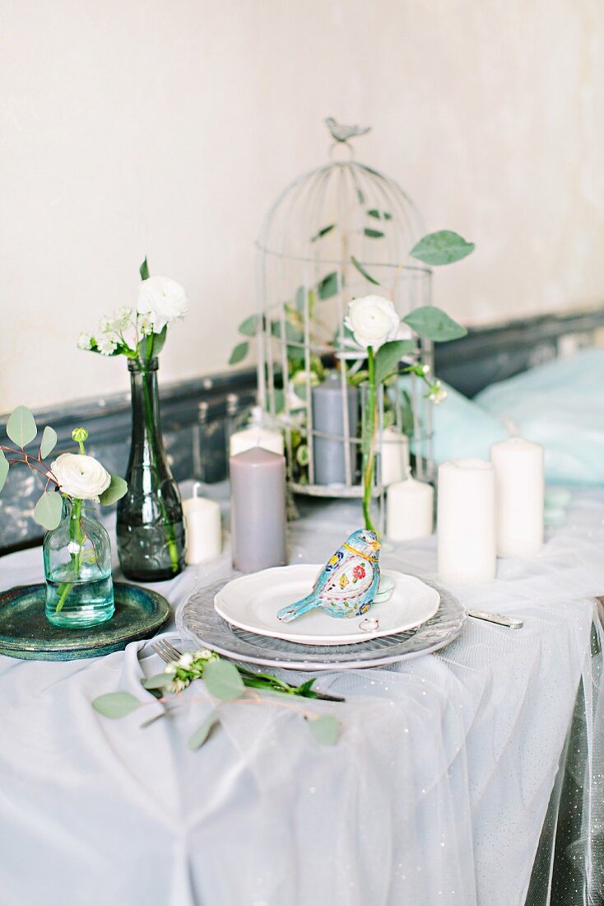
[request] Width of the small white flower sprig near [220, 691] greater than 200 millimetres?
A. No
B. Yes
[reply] A.
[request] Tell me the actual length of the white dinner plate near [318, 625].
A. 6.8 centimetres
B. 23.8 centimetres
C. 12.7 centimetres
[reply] B.
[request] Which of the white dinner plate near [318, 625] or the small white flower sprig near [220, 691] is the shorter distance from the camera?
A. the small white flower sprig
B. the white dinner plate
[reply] A.
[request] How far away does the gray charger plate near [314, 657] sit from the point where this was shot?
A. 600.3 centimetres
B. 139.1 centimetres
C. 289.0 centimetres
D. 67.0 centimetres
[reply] B.
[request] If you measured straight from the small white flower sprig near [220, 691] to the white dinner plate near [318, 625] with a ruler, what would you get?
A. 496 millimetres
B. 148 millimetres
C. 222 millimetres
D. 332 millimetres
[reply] C.
